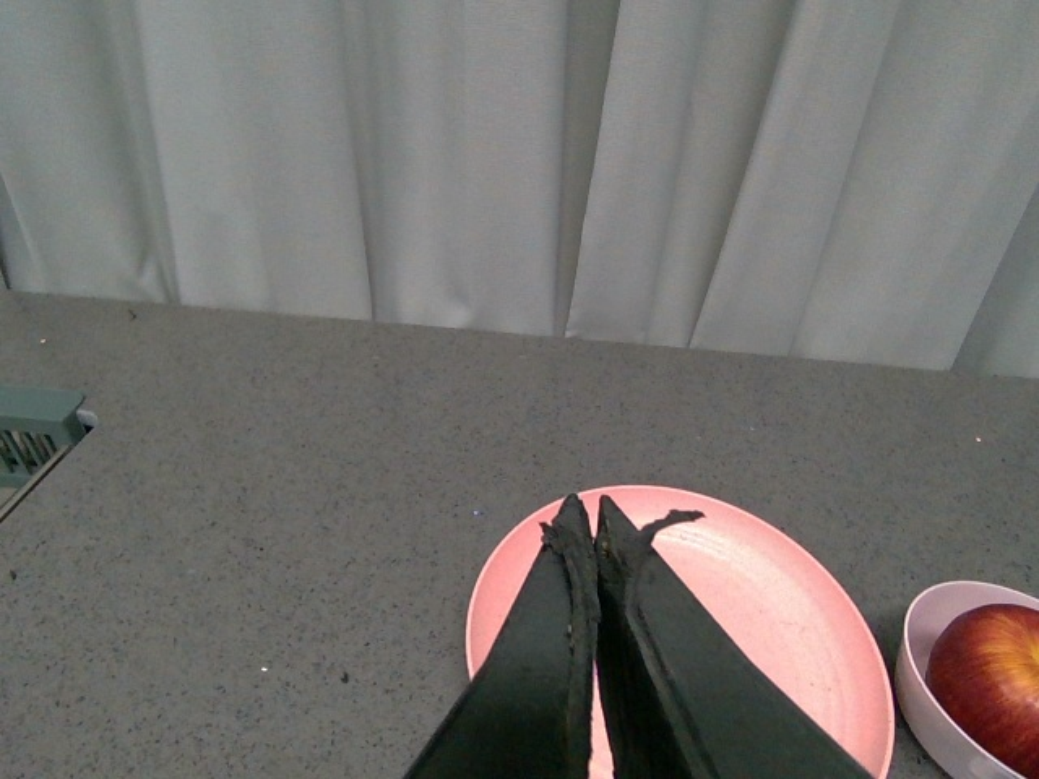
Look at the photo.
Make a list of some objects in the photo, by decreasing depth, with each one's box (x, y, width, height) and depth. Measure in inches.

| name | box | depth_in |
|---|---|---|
| pink plate | [466, 485, 429, 294] | 15.6 |
| white and pink bowl | [895, 581, 144, 198] | 14.6 |
| red apple | [925, 604, 114, 175] | 12.3 |

